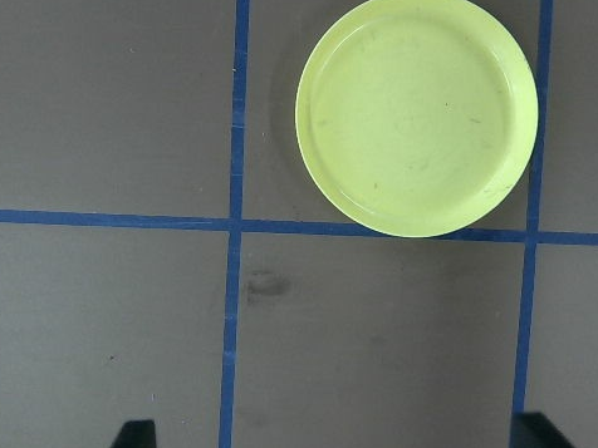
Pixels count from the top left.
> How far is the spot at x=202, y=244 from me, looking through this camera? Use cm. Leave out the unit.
45.4
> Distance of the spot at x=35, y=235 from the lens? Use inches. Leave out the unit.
17.5
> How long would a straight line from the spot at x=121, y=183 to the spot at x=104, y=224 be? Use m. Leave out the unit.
0.034
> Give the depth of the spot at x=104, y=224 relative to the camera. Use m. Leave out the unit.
0.448
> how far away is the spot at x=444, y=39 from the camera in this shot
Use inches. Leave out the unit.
17.6
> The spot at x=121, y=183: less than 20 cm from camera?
No
